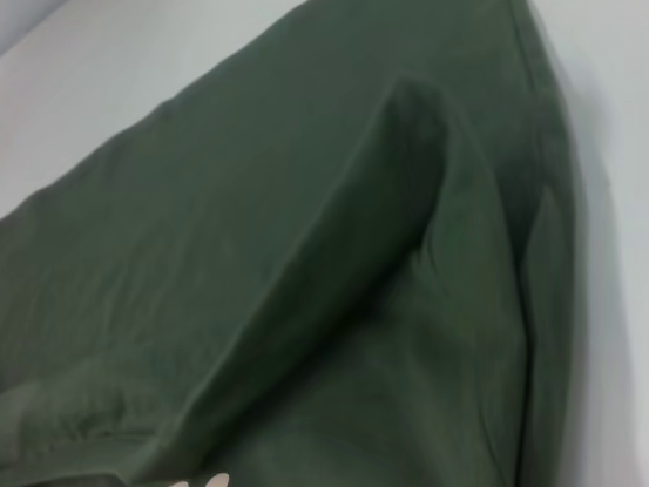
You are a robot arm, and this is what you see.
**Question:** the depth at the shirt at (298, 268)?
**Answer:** About 31.6 cm

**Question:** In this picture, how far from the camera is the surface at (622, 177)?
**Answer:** About 26.9 cm

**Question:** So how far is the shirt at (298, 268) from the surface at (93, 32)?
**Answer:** About 64.4 cm

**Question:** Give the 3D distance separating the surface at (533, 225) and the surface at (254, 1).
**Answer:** About 39.4 cm

